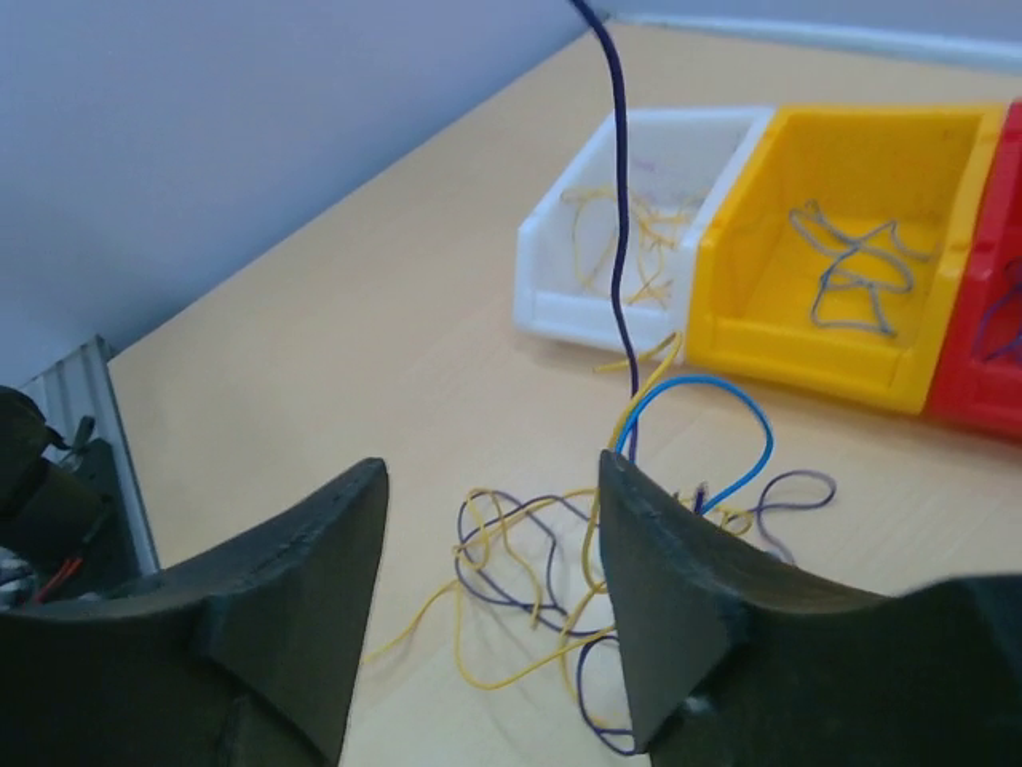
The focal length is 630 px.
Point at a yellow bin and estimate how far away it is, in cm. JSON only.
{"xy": [789, 310], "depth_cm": 38.6}
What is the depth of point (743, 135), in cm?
41.7
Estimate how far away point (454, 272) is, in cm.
54.0
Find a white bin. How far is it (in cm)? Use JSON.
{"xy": [687, 152], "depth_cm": 45.0}
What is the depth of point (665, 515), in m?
0.103
